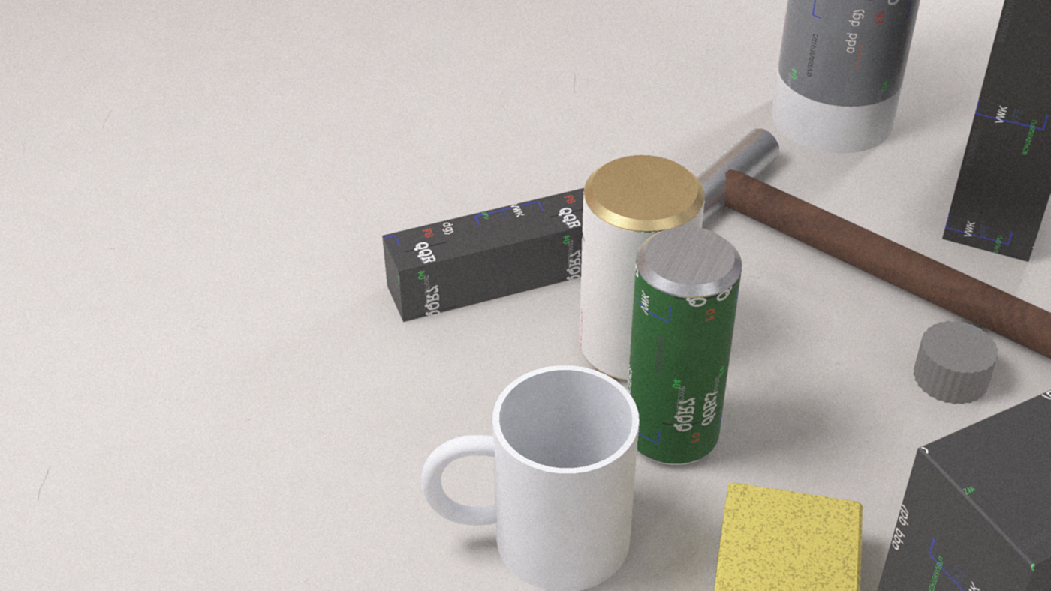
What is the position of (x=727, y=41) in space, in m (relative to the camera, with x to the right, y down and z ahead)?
(0.160, -0.201, 1.080)

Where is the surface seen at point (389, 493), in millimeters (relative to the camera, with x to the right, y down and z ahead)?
(-74, 108, 744)

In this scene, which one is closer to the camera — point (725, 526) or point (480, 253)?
point (725, 526)

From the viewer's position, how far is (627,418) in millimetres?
672

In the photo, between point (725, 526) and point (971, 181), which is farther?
point (971, 181)

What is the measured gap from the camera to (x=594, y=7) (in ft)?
3.672

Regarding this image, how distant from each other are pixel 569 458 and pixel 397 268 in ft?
0.554

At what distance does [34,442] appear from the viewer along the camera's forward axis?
0.772m

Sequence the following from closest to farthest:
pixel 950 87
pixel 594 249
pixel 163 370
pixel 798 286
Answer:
pixel 594 249
pixel 163 370
pixel 798 286
pixel 950 87

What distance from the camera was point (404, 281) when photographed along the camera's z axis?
2.694 ft

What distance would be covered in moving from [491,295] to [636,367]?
6.28 inches

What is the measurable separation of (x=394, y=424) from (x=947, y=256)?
378 millimetres

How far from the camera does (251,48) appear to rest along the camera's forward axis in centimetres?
107.6

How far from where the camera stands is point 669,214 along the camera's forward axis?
0.727m

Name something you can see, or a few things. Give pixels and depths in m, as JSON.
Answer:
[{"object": "can", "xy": [682, 341], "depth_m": 0.688}, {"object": "cap", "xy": [955, 362], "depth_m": 0.779}]

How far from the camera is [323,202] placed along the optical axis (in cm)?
93.2

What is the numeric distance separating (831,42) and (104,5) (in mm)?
595

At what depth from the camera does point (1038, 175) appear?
0.839m
